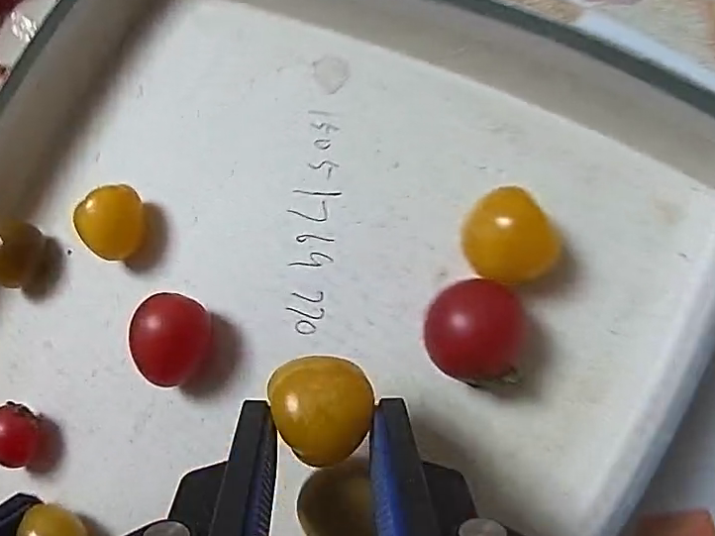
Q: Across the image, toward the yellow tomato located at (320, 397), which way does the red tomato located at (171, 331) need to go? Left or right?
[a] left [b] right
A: b
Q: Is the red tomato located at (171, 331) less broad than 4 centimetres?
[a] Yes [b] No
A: a
